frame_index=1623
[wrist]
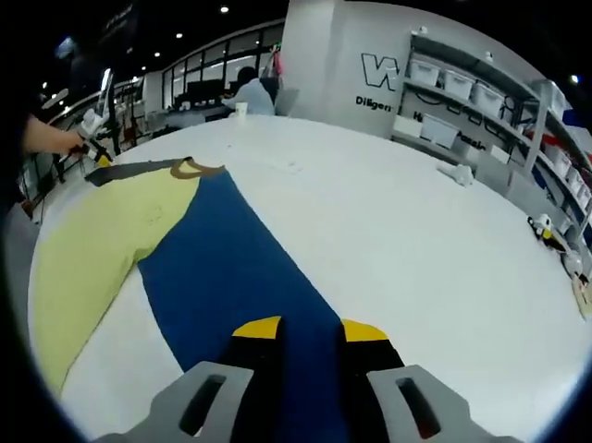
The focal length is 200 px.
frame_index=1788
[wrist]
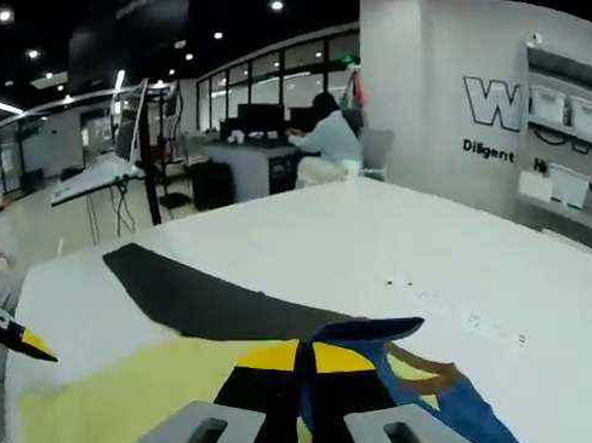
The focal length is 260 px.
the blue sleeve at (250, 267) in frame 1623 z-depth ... 16.2 cm
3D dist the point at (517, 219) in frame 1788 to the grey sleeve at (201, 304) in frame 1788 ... 253.6 cm
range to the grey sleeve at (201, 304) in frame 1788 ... 31.5 cm
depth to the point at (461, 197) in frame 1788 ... 210.3 cm
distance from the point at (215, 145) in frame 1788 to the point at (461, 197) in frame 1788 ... 259.6 cm
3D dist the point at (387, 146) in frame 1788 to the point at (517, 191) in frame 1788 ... 109.9 cm
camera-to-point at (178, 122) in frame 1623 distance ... 187.5 cm
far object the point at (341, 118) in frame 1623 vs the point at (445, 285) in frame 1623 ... the point at (341, 118) in frame 1623
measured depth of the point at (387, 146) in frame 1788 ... 194.6 cm
